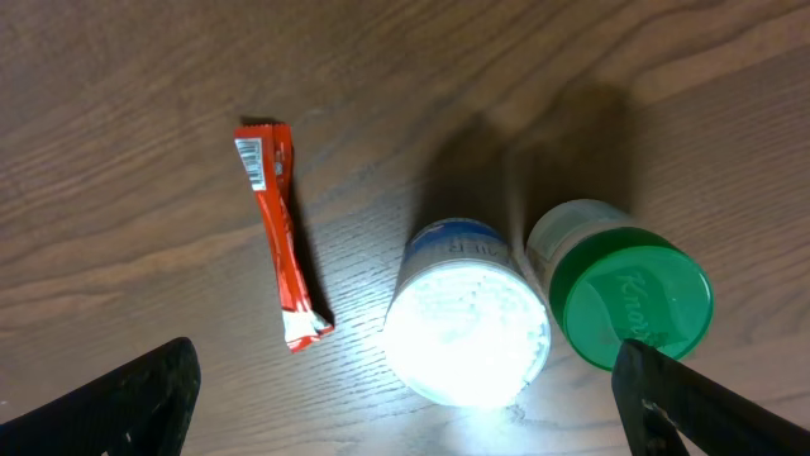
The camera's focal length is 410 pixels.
does the tool need to go right to center on the red sachet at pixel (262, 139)
(Y/N) -> N.
Along the line the hand is pointing, how far ahead of the fingertips does the red sachet lie? -> About 175 mm.
From the wrist camera's point of view, how high or low is the red sachet relative to the gripper's aim? -> Up: 16 mm.
